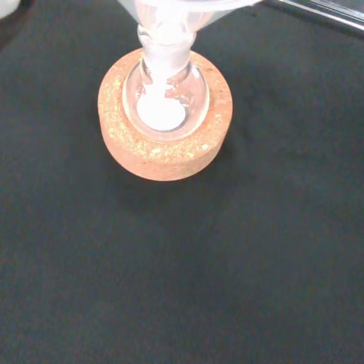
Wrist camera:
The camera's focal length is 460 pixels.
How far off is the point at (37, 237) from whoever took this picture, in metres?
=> The point at (37, 237) appears at a camera distance of 0.263 m.
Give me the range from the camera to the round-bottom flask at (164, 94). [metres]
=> The z-distance from the camera to the round-bottom flask at (164, 94) is 0.254 m.
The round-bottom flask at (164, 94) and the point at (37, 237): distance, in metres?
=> The real-world distance between the round-bottom flask at (164, 94) and the point at (37, 237) is approximately 0.109 m.
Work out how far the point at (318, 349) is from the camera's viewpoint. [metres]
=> The distance between the lens and the point at (318, 349) is 0.258 m.
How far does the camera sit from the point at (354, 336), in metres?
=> Looking through the camera, the point at (354, 336) is about 0.263 m away.
